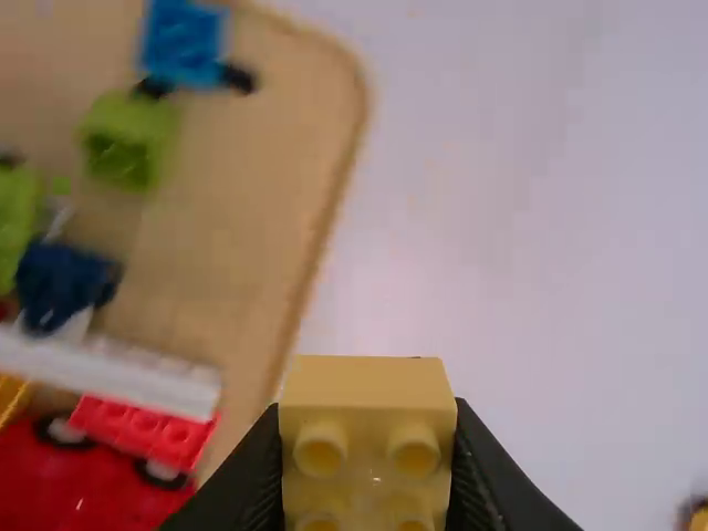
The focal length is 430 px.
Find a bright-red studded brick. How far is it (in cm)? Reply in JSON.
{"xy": [145, 429], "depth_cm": 21.2}
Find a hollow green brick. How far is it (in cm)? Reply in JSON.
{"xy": [125, 145], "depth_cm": 19.2}
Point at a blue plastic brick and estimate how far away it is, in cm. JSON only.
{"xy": [183, 45], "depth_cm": 19.0}
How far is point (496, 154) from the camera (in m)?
0.255
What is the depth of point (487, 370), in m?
0.267
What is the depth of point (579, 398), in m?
0.282
